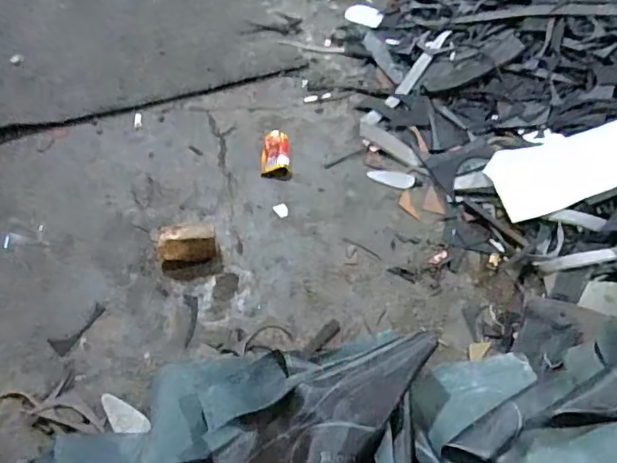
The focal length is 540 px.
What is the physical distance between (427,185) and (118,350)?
1.690 feet

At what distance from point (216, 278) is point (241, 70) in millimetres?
493

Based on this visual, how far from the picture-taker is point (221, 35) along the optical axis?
113.2cm

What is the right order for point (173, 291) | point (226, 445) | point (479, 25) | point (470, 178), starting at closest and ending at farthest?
point (226, 445) → point (173, 291) → point (470, 178) → point (479, 25)

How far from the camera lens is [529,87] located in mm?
953

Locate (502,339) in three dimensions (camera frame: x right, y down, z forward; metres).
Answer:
(0.245, 0.137, 0.678)

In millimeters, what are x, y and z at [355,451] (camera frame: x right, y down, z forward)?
(46, 221, 532)

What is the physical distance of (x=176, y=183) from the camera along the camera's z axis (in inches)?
33.86

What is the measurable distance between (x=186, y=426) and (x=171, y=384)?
5.9 cm

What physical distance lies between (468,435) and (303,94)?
681 mm

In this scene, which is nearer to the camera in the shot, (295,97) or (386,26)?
(295,97)

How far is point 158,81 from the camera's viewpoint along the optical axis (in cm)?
103.5

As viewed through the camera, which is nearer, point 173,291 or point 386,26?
point 173,291

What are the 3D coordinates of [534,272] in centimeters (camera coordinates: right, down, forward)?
(31.2, 5.7, 74.6)

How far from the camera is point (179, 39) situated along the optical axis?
1128 millimetres

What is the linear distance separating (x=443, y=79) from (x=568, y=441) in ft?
2.172

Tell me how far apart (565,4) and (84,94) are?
924 millimetres

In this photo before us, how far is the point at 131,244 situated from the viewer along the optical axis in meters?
0.777

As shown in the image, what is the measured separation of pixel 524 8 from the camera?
1.079 meters

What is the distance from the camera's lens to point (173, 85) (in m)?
1.029

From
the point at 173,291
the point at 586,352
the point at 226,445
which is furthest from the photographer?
the point at 173,291

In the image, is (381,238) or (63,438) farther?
(381,238)

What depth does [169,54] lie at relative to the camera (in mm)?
1090
